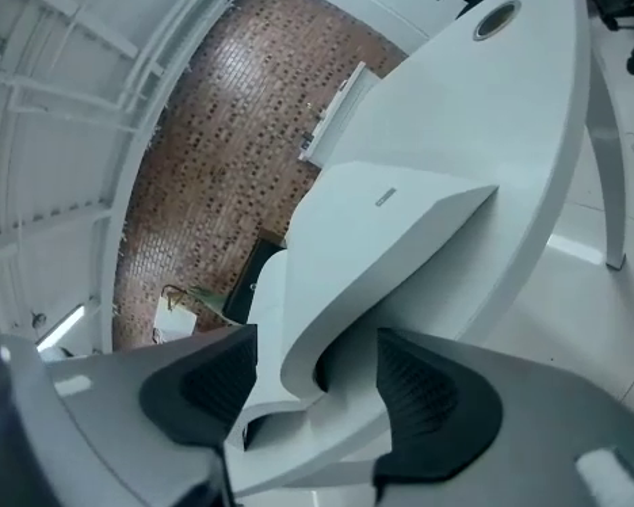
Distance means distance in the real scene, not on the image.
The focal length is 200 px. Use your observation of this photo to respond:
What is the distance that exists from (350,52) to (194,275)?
3.20 metres

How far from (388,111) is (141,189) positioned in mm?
2705

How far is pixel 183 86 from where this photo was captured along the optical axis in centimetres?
150.3

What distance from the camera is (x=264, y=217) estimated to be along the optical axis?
2.19m

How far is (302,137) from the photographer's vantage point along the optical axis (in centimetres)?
191.2

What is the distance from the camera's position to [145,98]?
1347 mm

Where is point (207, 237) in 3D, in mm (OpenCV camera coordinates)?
(-1256, -160, 2185)

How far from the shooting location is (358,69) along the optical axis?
1.31 metres

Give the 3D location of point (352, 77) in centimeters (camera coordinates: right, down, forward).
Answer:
(31.1, -146.3, 134.2)

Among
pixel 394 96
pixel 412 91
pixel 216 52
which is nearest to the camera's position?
pixel 412 91

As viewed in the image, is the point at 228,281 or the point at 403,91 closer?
the point at 403,91

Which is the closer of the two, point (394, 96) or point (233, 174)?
point (394, 96)

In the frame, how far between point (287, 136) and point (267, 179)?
1.657 feet

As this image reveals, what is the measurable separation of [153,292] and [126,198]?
126.8 centimetres

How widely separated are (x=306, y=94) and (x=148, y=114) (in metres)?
1.72

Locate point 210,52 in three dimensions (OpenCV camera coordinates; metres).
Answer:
(-1.139, -2.091, 1.399)

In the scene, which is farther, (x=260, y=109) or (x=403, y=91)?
(x=260, y=109)

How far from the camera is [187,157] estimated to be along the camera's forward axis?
71.44 inches

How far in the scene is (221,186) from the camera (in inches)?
78.38

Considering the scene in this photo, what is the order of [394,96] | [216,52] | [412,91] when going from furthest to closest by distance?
[216,52] → [394,96] → [412,91]

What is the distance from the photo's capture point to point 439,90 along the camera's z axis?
0.15 metres

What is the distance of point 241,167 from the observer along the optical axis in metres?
1.95

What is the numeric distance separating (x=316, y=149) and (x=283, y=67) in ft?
3.59
